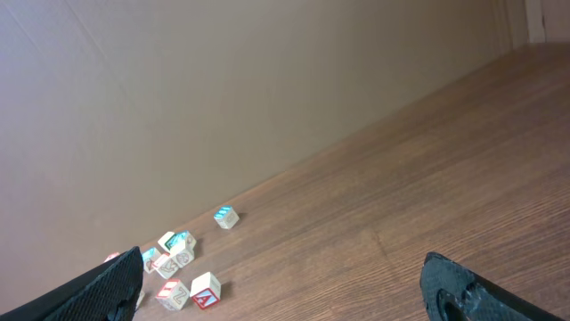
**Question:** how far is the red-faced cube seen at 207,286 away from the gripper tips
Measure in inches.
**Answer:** 12.9 inches

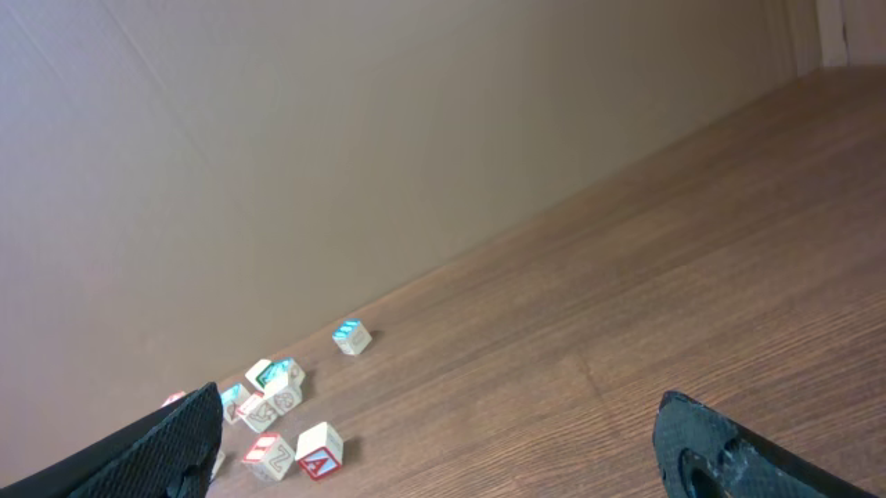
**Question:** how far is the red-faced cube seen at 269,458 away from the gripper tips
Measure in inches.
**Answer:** 15.2 inches

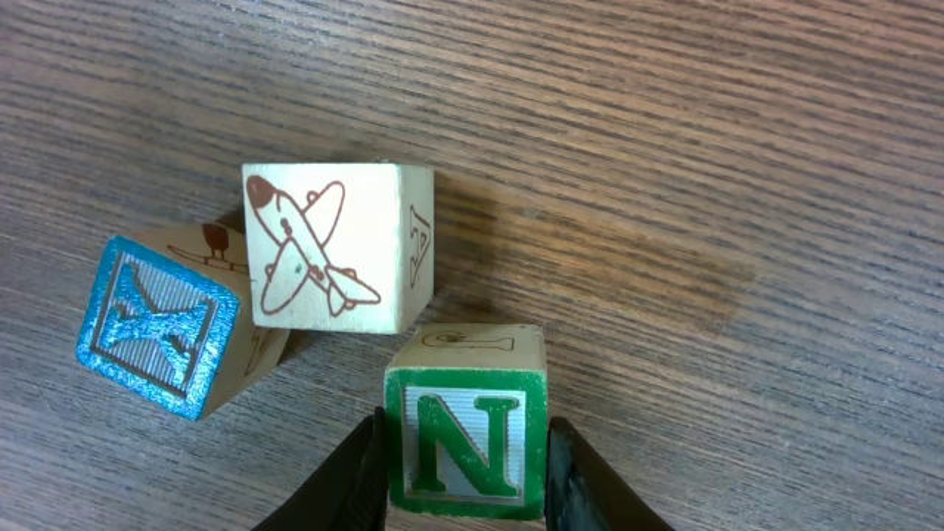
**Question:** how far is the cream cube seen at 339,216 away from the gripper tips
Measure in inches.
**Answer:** 2.0 inches

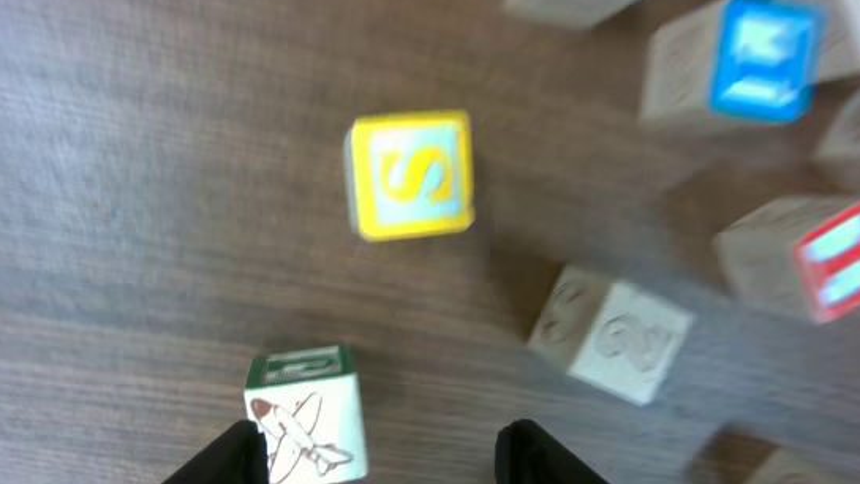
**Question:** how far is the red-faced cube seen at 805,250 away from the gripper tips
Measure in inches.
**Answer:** 5.5 inches

